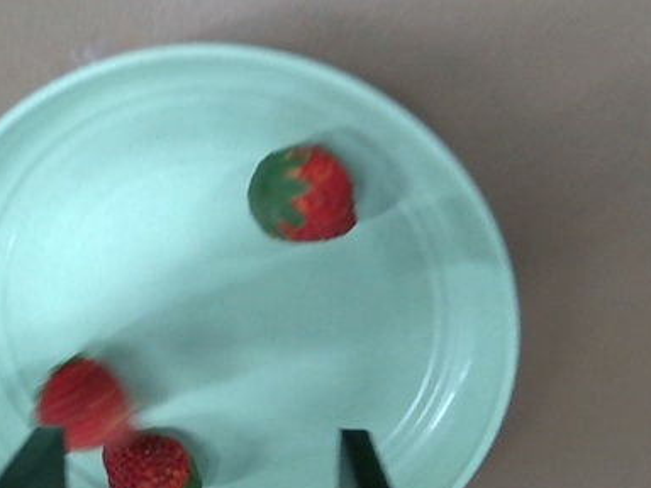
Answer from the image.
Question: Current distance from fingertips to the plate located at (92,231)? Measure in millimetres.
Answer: 95

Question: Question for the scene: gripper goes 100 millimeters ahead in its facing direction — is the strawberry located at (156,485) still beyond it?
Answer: no

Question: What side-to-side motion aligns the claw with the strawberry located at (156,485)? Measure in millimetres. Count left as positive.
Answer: 20

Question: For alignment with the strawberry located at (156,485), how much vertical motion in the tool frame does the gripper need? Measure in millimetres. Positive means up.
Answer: -40

